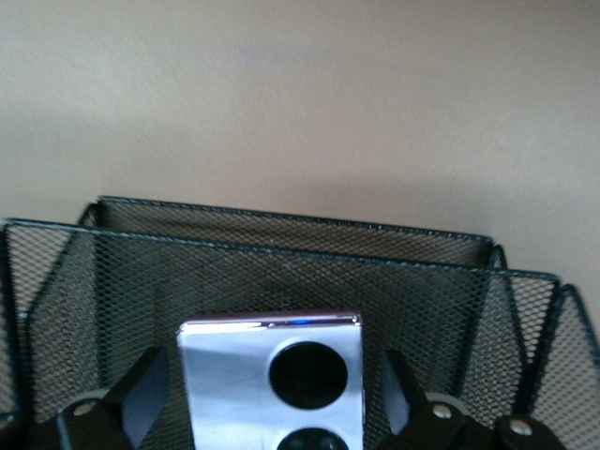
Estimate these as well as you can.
1. How far is the lilac-white flip phone at 277,380 from the end of the gripper fingers? Give it in cm. Round it.
2 cm.
